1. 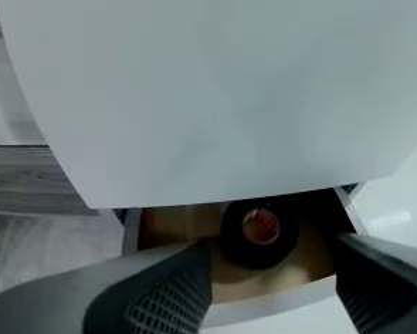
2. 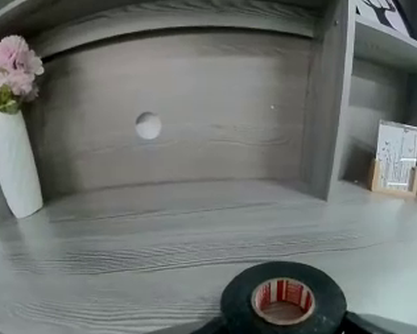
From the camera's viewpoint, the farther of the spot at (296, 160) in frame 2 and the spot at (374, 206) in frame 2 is the spot at (296, 160) in frame 2.
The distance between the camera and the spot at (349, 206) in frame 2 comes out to 23.9 centimeters.
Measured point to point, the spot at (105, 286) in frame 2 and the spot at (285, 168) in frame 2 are 36.0 centimeters apart.
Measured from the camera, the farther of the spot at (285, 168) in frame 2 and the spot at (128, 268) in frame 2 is the spot at (285, 168) in frame 2.
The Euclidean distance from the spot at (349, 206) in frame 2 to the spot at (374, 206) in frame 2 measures 4.8 centimeters.
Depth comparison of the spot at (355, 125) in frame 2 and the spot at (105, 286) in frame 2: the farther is the spot at (355, 125) in frame 2.
